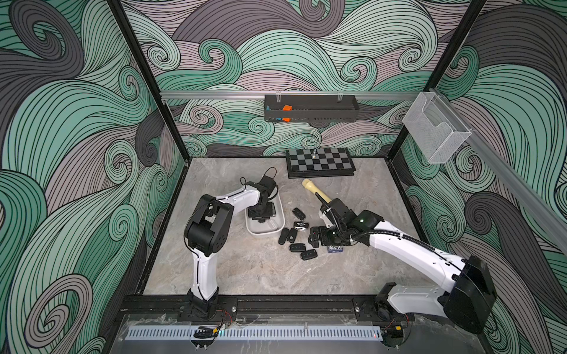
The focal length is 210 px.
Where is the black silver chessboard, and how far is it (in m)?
(314, 162), 1.157 m
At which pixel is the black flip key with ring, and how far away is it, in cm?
(296, 211), 99.9 cm
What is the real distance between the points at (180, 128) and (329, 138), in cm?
80.2
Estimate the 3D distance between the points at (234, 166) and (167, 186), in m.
0.347
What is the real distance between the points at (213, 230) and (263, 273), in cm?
40.7
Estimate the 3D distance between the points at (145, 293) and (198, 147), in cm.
74.3
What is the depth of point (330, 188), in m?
1.097
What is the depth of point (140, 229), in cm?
86.9
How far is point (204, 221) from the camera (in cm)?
55.9
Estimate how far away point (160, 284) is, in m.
0.807
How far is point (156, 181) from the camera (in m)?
0.983
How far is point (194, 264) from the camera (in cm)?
58.3
